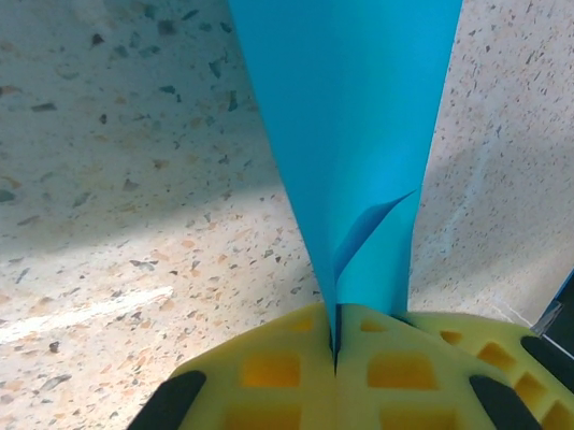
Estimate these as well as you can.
gap between jaw tips and the folded blue paper near (342, 75)? Answer in metres. Answer in a sentence. From the fingertips, the distance to the folded blue paper near (342, 75) comes to 0.058 m.
